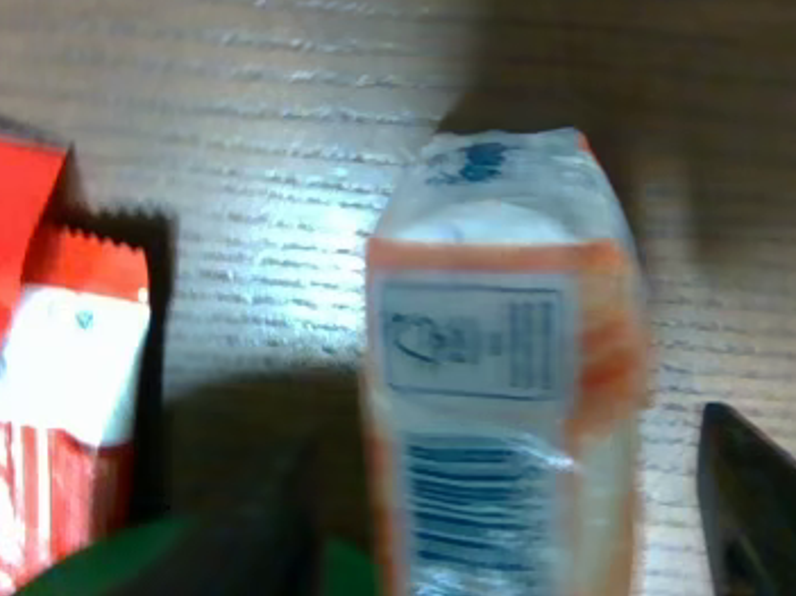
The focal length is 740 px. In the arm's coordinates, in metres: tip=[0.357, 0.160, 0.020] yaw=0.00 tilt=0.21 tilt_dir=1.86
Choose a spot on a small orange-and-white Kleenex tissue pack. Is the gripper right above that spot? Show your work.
Small orange-and-white Kleenex tissue pack: at (509, 365)
Going straight down, the gripper lands at: (492, 477)
Error right in the image: about 0.003 m
Error up in the image: about 0.027 m
Image right, in the arm's axes = (cos(yaw), sin(yaw)) = (cos(0.00), sin(0.00)) = (1.000, 0.000)
Image up, in the arm's axes = (-sin(yaw), cos(yaw)) = (0.000, 1.000)
Move = error right * image right + error up * image up = 0.003 * (1.000, 0.000) + 0.027 * (0.000, 1.000) = (0.003, 0.027) m
Target = tip + move = (0.357, 0.160) + (0.003, 0.027) = (0.360, 0.187) m
Length of the move = sqrt(0.003^2 + 0.027^2) = 0.027 m
Lined up (within 0.02 m)? 0.027 >= 0.02, so no
